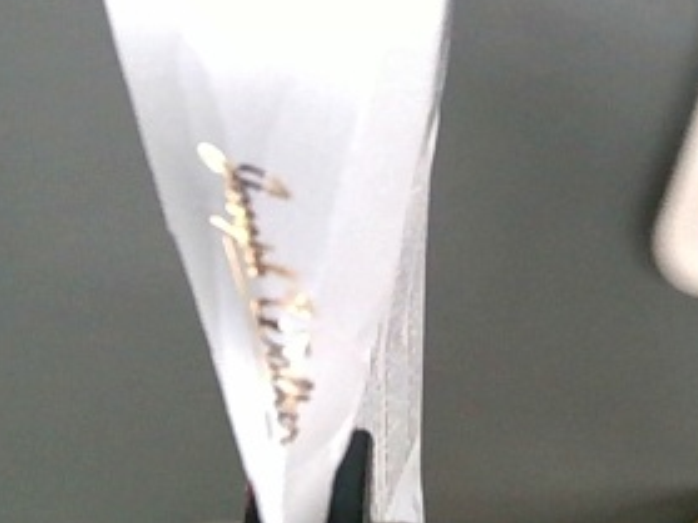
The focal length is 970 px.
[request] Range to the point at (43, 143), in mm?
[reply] Approx. 502mm.
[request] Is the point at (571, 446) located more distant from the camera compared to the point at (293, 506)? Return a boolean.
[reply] True
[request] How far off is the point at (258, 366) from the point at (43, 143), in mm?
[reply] Approx. 417mm.
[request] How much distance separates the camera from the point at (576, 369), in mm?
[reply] Approx. 546mm.
